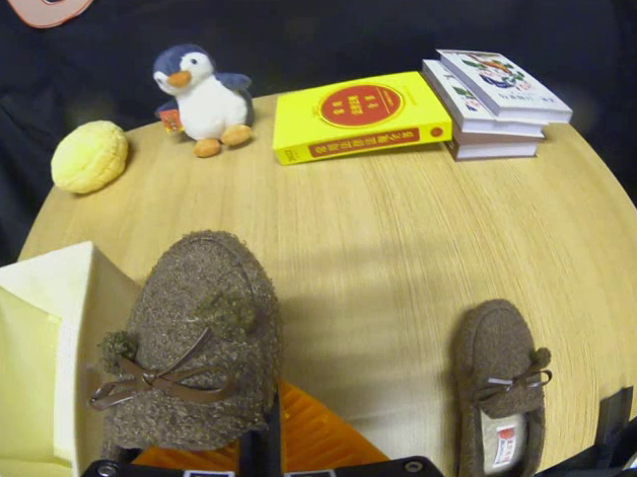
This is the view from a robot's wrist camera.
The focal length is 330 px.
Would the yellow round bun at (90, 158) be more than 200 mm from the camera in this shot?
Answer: Yes
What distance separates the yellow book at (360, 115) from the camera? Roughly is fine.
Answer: Approximately 473 mm
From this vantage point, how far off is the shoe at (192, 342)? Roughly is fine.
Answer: Approximately 110 mm
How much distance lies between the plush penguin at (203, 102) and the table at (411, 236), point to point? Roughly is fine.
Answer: Approximately 408 mm
